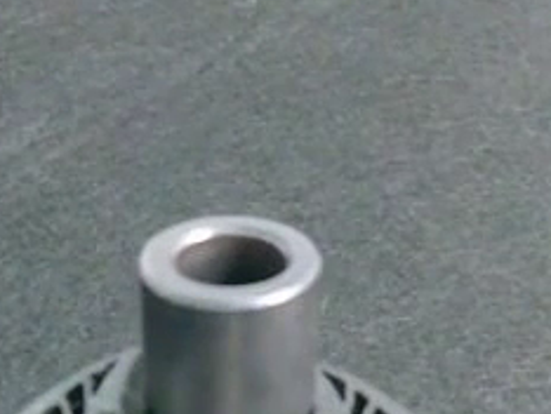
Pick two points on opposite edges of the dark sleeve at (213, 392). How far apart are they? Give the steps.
Physical size ≈ 1.9 cm
Endpoints: (144, 392), (314, 392)
Size in pixels = 314 − 144 = 170 px
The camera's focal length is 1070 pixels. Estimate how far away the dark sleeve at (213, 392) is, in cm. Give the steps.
Distance from the camera = focal length × physical size ÷ size in pixels = 1070 × 1.9 ÷ 170 = 12.0 cm
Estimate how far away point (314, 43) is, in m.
0.332
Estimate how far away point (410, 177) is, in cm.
29.9
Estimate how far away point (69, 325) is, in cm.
24.4
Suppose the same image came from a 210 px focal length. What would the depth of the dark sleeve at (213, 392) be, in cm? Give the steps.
Distance from the camera = focal length × physical size ÷ size in pixels = 210 × 1.9 ÷ 170 = 2.3 cm
